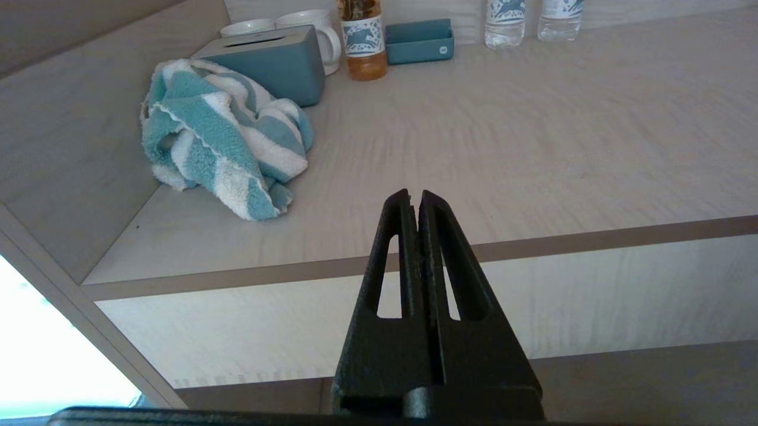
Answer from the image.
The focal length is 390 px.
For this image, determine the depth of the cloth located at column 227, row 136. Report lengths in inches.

13.3 in

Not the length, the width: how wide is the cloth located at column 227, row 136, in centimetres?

18.3 cm

